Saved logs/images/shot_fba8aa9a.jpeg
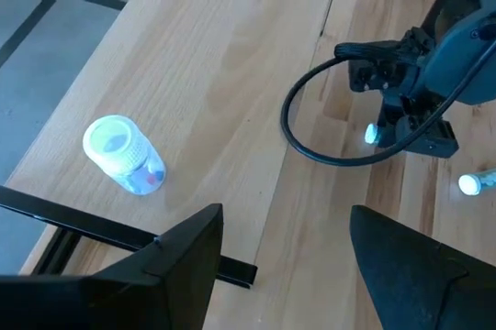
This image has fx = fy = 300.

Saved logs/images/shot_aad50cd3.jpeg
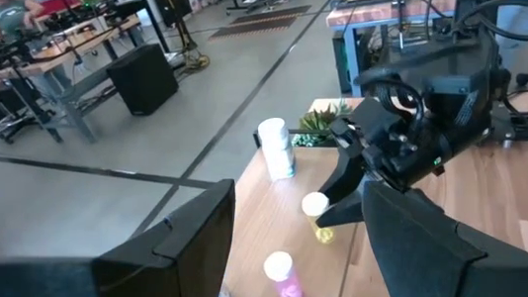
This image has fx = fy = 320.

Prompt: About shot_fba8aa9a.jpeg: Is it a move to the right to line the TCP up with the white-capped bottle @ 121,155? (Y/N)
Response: N

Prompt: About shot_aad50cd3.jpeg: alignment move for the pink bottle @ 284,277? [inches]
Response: 0.1 inches left, then 6.4 inches down

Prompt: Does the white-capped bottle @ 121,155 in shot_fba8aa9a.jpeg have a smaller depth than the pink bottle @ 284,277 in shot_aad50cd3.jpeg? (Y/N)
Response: Y

